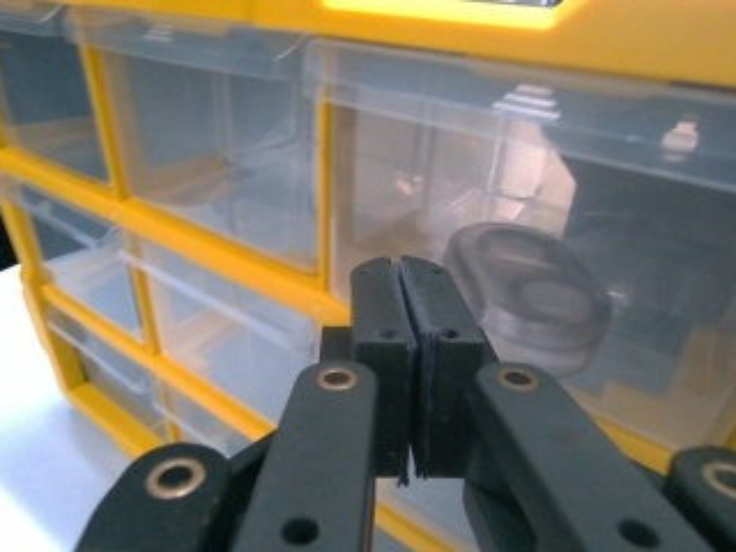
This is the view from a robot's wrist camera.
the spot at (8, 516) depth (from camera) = 31.8 cm
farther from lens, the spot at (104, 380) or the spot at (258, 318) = The spot at (104, 380)
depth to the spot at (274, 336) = 19.2 cm
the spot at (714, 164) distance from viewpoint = 8.3 cm
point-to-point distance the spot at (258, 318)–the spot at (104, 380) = 23.9 cm
